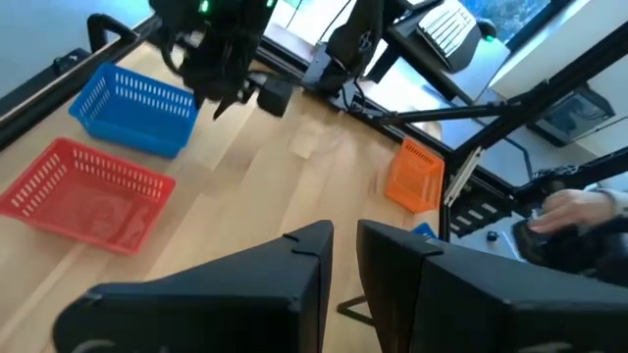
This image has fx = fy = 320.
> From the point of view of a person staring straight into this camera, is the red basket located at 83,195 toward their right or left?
right
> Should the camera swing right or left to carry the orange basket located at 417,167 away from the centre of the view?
left
